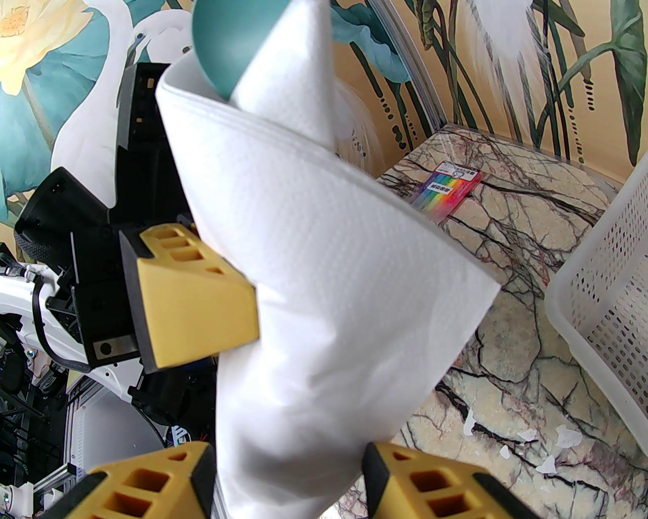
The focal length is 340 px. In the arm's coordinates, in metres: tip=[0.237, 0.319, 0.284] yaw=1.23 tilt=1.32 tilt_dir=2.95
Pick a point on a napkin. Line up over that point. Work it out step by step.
Napkin: at (370, 301)
Going straight down, the gripper lands at: (300, 431)
Error right in the picture: about 0.033 m
Error up in the picture: about 0.015 m
Picture right, in the arm's axes = (cos(yaw), sin(yaw)) = (cos(1.23), sin(1.23)) = (0.334, 0.942)
Picture up, in the arm's axes = (-sin(yaw), cos(yaw)) = (-0.942, 0.334)
Move = error right * picture right + error up * picture up = 0.033 * (0.334, 0.942) + 0.015 * (-0.942, 0.334) = (-0.003, 0.036) m
New position = tip + move = (0.237, 0.319) + (-0.003, 0.036) = (0.234, 0.355) m
Distance to move = sqrt((-0.003)^2 + 0.036^2) = 0.036 m
Already lined up (within 0.02 m)? 0.036 >= 0.02, so no
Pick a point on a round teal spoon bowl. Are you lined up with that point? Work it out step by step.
Round teal spoon bowl: at (230, 29)
Going straight down, the gripper lands at: (300, 431)
Error right in the picture: about 0.030 m (as if seen from straight overhead; perspective puts the point's pixel left of the landing spot)
Error up in the picture: about 0.061 m
Picture right, in the arm's axes = (cos(yaw), sin(yaw)) = (cos(1.23), sin(1.23)) = (0.334, 0.942)
Picture up, in the arm's axes = (-sin(yaw), cos(yaw)) = (-0.942, 0.334)
Move = error right * picture right + error up * picture up = 0.030 * (0.334, 0.942) + 0.061 * (-0.942, 0.334) = (-0.047, 0.049) m
New position = tip + move = (0.237, 0.319) + (-0.047, 0.049) = (0.190, 0.368) m
Distance to move = sqrt((-0.047)^2 + 0.049^2) = 0.068 m
Lined up (within 0.02 m)? 0.068 >= 0.02, so no
